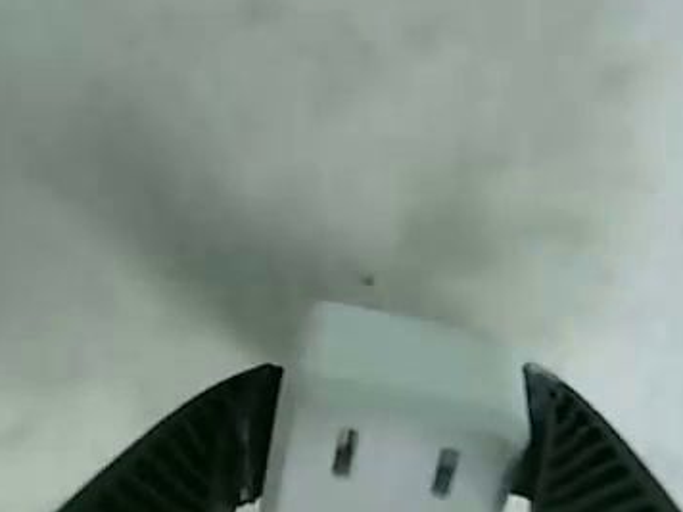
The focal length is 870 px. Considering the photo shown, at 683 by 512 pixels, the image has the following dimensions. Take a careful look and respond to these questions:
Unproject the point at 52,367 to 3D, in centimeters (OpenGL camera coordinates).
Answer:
(-4.7, -1.8, -14.1)

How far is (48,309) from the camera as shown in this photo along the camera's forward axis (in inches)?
5.43

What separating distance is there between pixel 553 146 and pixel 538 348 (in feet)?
0.109

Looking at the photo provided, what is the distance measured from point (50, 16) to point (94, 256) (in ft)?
0.117

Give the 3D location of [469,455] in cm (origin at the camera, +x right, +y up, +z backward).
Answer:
(1.6, -2.5, -11.0)

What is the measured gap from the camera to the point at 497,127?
0.133 metres

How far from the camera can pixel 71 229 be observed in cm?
13.4

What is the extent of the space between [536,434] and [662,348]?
42 millimetres

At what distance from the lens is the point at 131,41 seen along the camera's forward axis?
4.95 inches

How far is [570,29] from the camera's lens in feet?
0.422

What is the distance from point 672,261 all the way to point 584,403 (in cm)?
3.7

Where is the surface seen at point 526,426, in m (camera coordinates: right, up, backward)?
(0.024, -0.022, -0.110)

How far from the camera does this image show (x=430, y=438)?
0.109 metres

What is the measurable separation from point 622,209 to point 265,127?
0.187 feet

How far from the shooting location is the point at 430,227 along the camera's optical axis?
13.6 centimetres

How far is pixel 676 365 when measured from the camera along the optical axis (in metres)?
0.143

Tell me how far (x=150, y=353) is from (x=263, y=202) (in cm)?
3.1

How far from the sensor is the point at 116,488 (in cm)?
10.0
